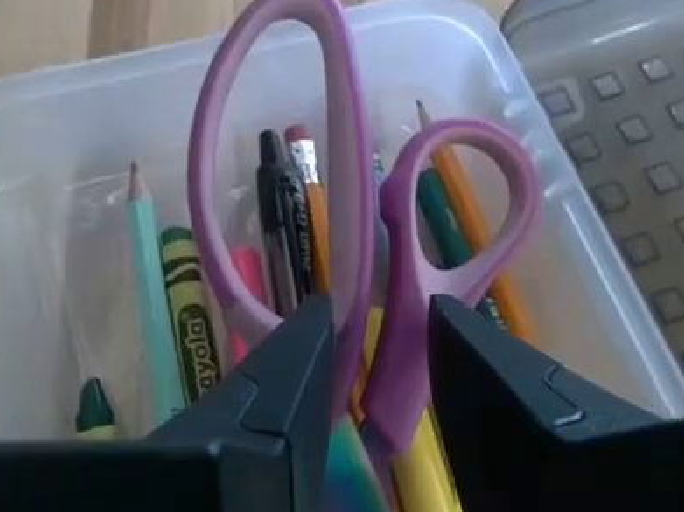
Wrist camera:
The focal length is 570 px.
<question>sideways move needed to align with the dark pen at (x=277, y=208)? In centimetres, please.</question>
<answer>Around 2.2 centimetres to the left.</answer>
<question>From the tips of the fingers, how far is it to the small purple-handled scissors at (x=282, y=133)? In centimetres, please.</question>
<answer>Distance is 6.3 centimetres.</answer>
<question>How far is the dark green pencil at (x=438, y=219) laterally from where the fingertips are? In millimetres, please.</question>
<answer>For the dark green pencil at (x=438, y=219): 17 millimetres to the right.</answer>
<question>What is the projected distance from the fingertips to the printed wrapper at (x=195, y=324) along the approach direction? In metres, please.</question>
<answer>The printed wrapper at (x=195, y=324) is 0.016 metres ahead.</answer>
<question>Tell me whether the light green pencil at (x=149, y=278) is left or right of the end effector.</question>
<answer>The answer is left.</answer>
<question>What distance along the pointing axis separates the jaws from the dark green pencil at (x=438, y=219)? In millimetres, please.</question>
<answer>33 millimetres ahead.</answer>
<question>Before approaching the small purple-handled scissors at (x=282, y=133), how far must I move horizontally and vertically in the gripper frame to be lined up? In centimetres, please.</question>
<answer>The sideways and vertical offset from the gripper's axis to the small purple-handled scissors at (x=282, y=133) is 2.2 centimetres to the left and 2.4 centimetres up.</answer>
